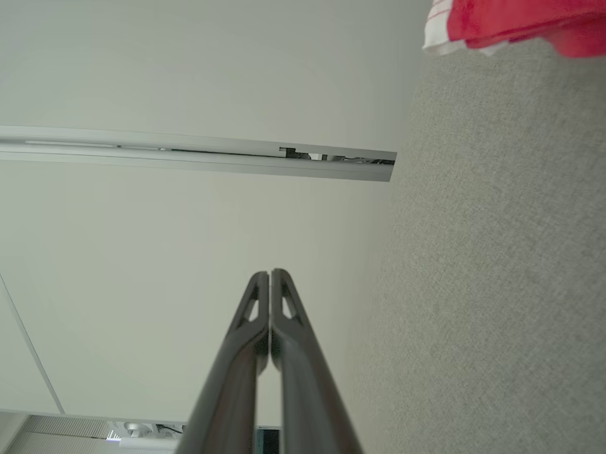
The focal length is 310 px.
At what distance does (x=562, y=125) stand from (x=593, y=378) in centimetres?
11.7

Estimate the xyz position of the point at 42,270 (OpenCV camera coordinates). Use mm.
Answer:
(-593, 100, 626)

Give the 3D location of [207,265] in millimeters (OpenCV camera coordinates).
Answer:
(-207, 84, 651)

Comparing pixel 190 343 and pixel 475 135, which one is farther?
pixel 190 343

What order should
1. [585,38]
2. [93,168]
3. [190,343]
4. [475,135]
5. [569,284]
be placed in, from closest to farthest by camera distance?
[585,38], [569,284], [475,135], [93,168], [190,343]

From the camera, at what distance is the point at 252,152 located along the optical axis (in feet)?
1.808

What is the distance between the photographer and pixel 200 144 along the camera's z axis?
20.80 inches

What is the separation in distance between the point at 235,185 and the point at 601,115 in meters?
0.498

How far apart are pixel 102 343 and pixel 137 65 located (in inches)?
27.45

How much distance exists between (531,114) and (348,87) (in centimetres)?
37.6

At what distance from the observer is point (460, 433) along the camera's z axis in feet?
0.745

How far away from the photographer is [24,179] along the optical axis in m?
0.521

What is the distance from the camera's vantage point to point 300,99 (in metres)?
0.517

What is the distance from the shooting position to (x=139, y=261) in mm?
632

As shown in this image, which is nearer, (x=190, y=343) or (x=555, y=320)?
(x=555, y=320)

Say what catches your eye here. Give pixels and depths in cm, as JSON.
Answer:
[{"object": "garment", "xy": [533, 22], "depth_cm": 10.4}]

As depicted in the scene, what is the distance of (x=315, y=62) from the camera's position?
1.611ft

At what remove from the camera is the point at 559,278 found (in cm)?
15.7
